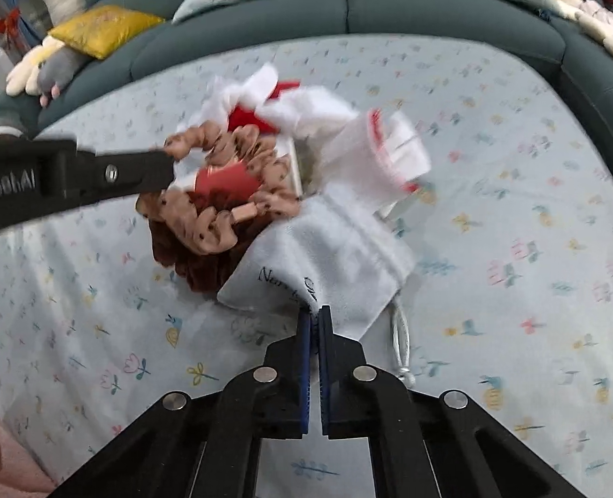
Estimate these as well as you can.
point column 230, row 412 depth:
6 centimetres.
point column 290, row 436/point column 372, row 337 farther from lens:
Point column 372, row 337.
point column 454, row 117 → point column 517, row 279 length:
16 centimetres.
